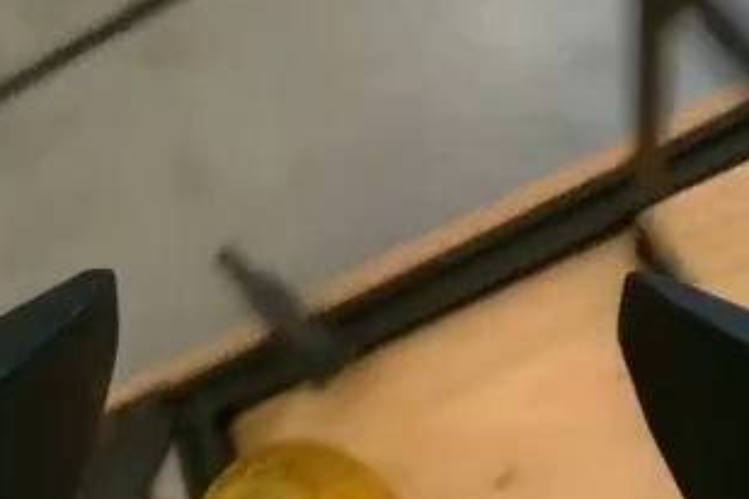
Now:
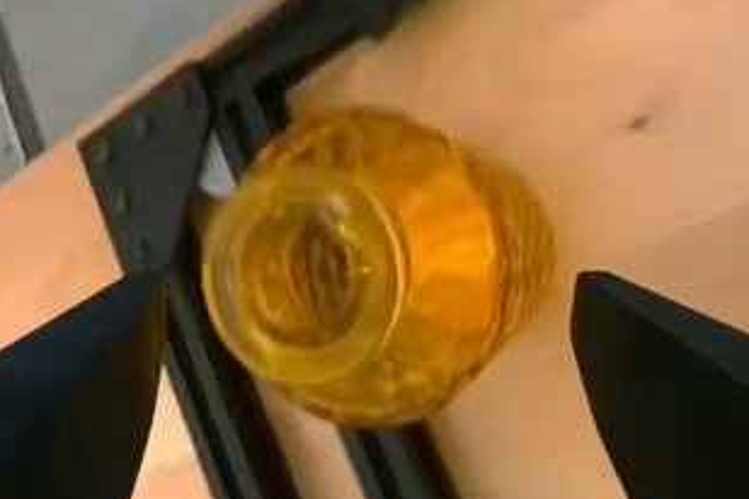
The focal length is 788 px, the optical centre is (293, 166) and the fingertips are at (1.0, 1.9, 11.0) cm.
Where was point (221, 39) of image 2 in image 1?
[189, 371]
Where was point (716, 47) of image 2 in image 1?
[555, 432]
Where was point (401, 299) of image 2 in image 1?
out of view
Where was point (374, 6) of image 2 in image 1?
[315, 364]
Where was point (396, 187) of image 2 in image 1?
out of view
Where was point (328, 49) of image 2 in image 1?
[273, 391]
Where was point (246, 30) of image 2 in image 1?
[211, 367]
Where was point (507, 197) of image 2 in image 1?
out of view
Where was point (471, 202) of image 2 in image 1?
out of view
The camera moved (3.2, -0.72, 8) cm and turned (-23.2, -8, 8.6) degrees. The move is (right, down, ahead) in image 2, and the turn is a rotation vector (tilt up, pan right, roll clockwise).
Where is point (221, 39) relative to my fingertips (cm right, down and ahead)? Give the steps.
Same point in image 1: (189, 371)
Lens distortion: small
With the camera's turn undone = (189, 371) rotated by (23.2, 8, -8.6) degrees = (309, 52)
Shift in x = 309 − 221 = 88 px
Pixels from centre = 309 − 293 = 16 px
Depth = (focal length × move right − pixels from centre × move ahead) / shift = (788 × 3.2 − 16 × 8) / 88 = (2521.6 − 128) / 88 = 2393.6 / 88 = 27.2 cm
Right of the camera = (x − centre x) × depth / focal length = (221 − 293) × 27.2 / 788 = -2.5 cm
Down from the camera = (y − centre y) × depth / focal length = (39 − 166) × 27.2 / 788 = -4.4 cm
Offset = (right, down, depth) − fingertips = (-2.5, -4.4, 27.2) − (1.0, 1.9, 11.0) = (-3.5, -6.3, 16.2) cm
Between the fingers? no
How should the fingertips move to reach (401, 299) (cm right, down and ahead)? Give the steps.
Same point in image 1: out of view, so can't triangulate
Estimated depth ≈ 15.3 cm
Right of the camera = (x − centre x) × depth / focal length = (401 − 293) × 15.3 / 788 = 2.1 cm
Down from the camera = (y − centre y) × depth / focal length = (299 − 166) × 15.3 / 788 = 2.6 cm
Offset = (right, down, depth) − fingertips = (2.1, 2.6, 15.3) − (1.0, 1.9, 11.0) = (1.1, 0.7, 4.3) cm
Between the fingers? no
